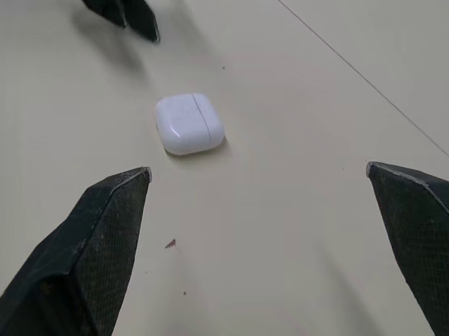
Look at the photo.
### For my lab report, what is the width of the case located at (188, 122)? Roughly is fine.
Maybe 0.05 metres.

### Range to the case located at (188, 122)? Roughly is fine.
Estimated at 0.23 metres.

